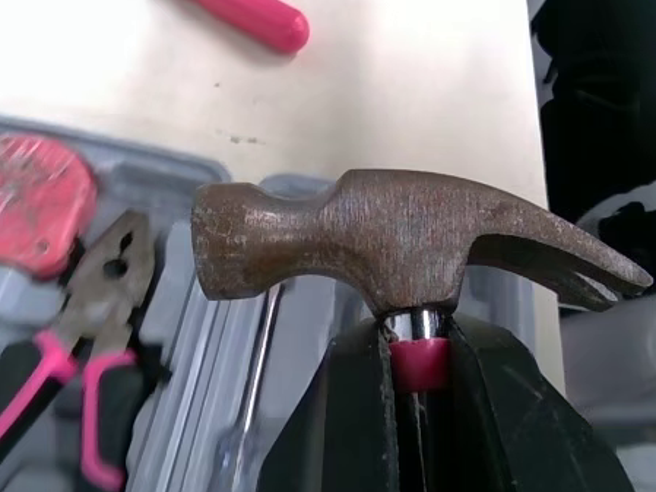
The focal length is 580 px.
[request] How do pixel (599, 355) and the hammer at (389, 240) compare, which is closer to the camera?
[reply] hammer at (389, 240)
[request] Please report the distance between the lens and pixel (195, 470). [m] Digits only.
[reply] 0.182
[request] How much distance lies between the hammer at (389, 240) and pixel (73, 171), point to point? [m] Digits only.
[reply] 0.181
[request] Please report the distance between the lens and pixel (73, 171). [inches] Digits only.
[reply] 9.2
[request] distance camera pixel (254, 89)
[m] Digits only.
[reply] 0.299
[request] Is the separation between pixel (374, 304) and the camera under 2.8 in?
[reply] no
